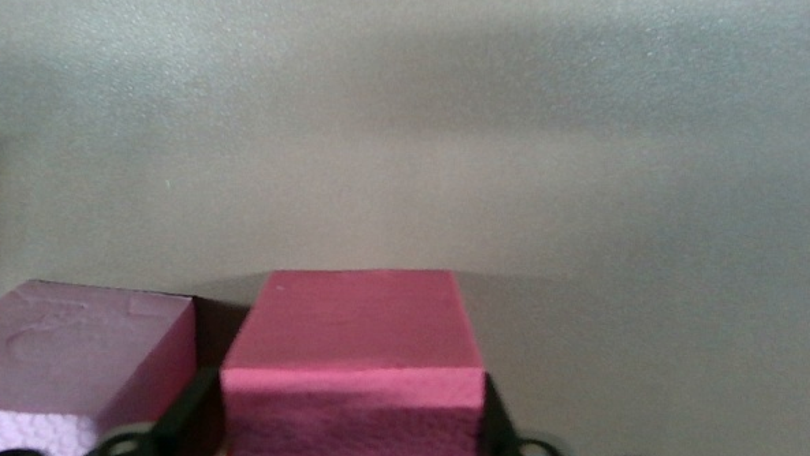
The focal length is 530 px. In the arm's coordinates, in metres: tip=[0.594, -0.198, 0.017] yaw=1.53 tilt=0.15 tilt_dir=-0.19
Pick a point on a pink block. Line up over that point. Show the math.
Pink block: at (346, 408)
Spot straight below the gripper: (344, 407)
Offset right in the image ≈ 0.004 m
Offset up in the image ≈ 0.026 m
Image right, in the arm's axes = (cos(yaw), sin(yaw)) = (cos(1.53), sin(1.53)) = (0.041, 0.999)
Image up, in the arm's axes = (-sin(yaw), cos(yaw)) = (-0.999, 0.041)
Move = offset right × image right + offset up × image up = 0.004 × (0.041, 0.999) + 0.026 × (-0.999, 0.041) = (-0.026, 0.005) m
Target = tip + move = (0.594, -0.198) + (-0.026, 0.005) = (0.568, -0.193) m
Distance to move = √((-0.026)² + 0.005²) = 0.026 m
Lined up to begin with (within 0.02 m)? 0.026 ≥ 0.02, so no
